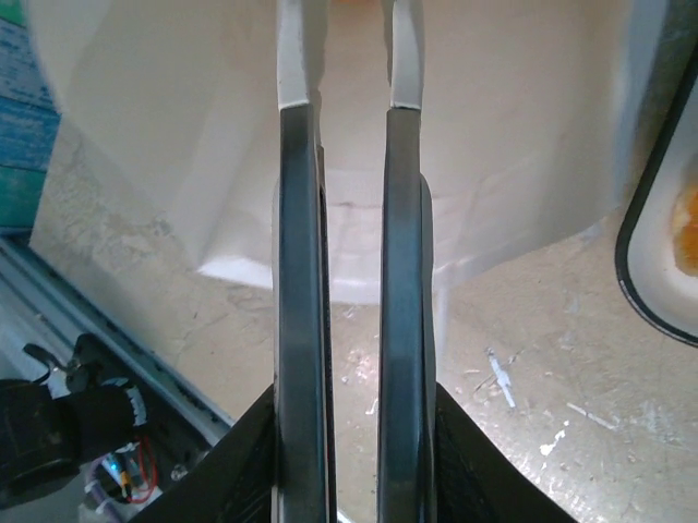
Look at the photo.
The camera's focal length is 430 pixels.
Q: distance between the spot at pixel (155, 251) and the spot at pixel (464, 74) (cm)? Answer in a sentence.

The vector from the spot at pixel (155, 251) to the spot at pixel (464, 74) has a length of 31.4 cm.

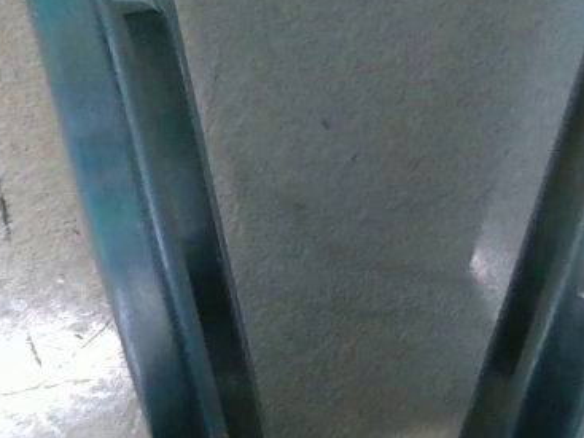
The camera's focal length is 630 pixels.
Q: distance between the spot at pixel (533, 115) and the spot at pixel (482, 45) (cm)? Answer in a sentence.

The vector from the spot at pixel (533, 115) to the spot at pixel (482, 45) has a length of 1.2 cm.

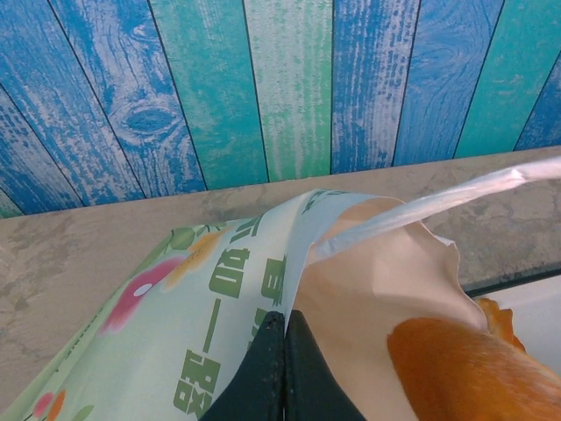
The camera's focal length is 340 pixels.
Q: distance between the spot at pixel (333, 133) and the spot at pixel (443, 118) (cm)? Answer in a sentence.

The vector from the spot at pixel (333, 133) to the spot at pixel (443, 118) has a length of 15.4 cm.

